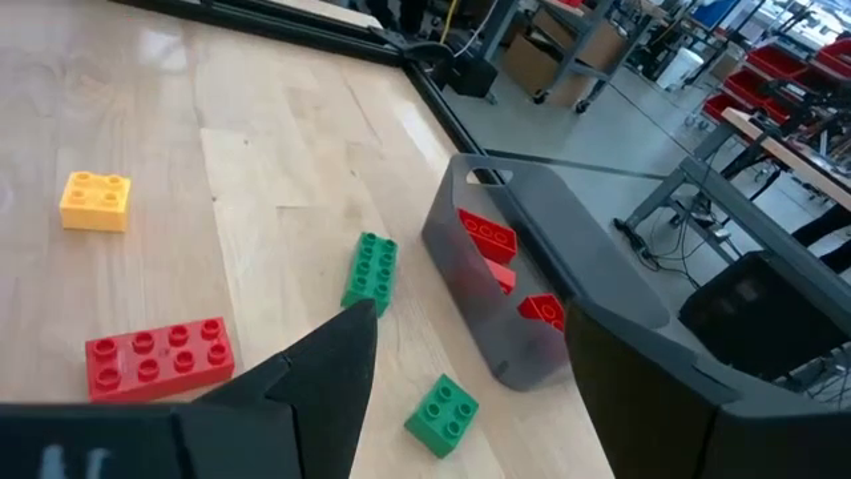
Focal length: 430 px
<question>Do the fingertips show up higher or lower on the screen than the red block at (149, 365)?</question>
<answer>In the image, the fingertips appear higher than the red block at (149, 365).</answer>
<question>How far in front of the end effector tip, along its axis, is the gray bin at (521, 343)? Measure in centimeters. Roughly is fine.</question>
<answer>Something like 16 cm.</answer>
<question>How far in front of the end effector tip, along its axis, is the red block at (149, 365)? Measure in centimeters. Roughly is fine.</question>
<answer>Something like 8 cm.</answer>
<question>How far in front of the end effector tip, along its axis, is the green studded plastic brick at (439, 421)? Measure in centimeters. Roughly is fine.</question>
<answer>Something like 11 cm.</answer>
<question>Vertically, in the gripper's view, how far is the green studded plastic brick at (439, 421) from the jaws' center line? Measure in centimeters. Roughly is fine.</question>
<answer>Roughly 14 cm down.</answer>
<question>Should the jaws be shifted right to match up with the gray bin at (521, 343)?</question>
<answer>yes</answer>
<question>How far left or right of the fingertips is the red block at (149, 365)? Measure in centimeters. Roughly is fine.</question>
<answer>Roughly 15 cm left for the red block at (149, 365).</answer>
